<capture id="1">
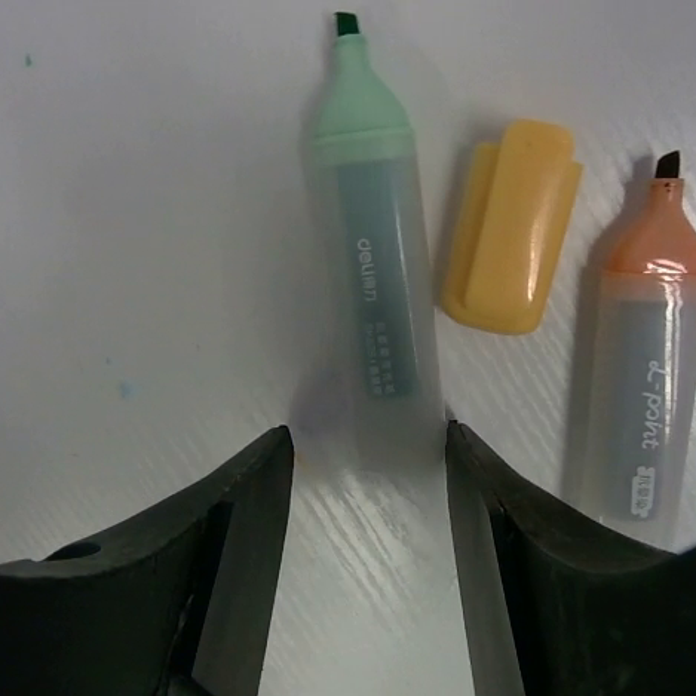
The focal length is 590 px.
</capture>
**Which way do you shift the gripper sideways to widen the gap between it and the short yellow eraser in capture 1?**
left

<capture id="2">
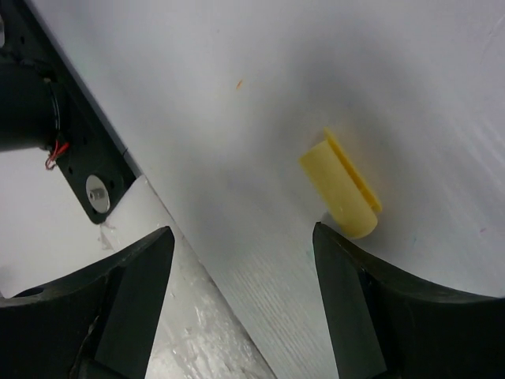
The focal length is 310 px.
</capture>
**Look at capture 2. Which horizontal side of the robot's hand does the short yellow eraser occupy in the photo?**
right

